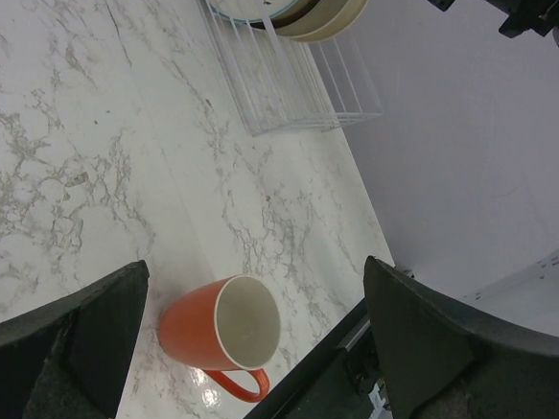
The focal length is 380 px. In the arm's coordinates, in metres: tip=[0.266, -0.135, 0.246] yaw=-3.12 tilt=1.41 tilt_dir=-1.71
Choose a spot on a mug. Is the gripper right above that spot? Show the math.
Mug: pixel (196, 327)
Spot straight below the gripper: (50, 337)
Error right in the image: about 0.092 m
Error up in the image: about 0.011 m
Image right, in the arm's axes = (cos(yaw), sin(yaw)) = (cos(-3.12), sin(-3.12)) = (-1.000, -0.022)
Image up, in the arm's axes = (-sin(yaw), cos(yaw)) = (0.022, -1.000)
Move = error right * image right + error up * image up = 0.092 * (-1.000, -0.022) + 0.011 * (0.022, -1.000) = (-0.092, -0.013) m
Goal = tip + move = (0.266, -0.135) + (-0.092, -0.013) = (0.174, -0.148) m
Length of the move = sqrt((-0.092)^2 + (-0.013)^2) = 0.093 m
Lined up (within 0.02 m)? 0.093 >= 0.02, so no
